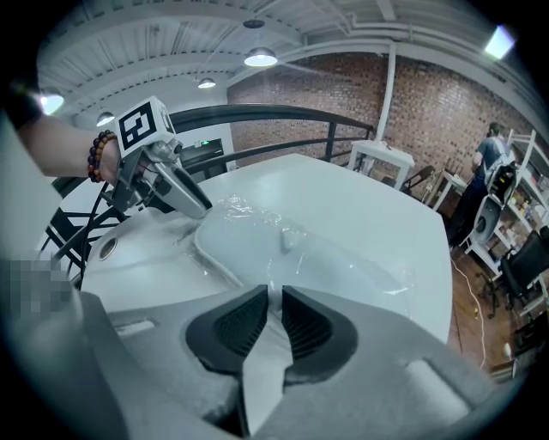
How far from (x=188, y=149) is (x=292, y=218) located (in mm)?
5909

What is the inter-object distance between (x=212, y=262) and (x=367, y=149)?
1410 mm

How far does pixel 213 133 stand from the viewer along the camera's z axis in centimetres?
445.6

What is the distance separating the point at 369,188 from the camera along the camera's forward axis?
0.308 metres

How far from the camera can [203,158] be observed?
4619mm

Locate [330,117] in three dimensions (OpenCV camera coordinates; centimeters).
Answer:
(45.7, -85.5, 85.4)

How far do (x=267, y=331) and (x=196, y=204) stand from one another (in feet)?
0.622

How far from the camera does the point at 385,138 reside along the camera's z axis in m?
1.635

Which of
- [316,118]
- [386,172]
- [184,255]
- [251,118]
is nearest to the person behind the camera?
[184,255]

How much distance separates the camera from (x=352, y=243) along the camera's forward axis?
18.2cm

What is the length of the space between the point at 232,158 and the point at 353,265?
2.112 feet

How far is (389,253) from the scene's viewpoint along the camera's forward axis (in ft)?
0.527

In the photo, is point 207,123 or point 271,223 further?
point 207,123

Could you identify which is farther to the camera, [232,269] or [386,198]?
[386,198]

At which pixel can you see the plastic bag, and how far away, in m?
(256, 229), 0.201 m

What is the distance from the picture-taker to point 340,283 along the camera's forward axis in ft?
0.442

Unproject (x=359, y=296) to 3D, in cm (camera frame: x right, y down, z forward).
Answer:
(10.2, 9.0, 12.7)

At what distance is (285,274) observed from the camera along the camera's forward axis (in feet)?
0.489
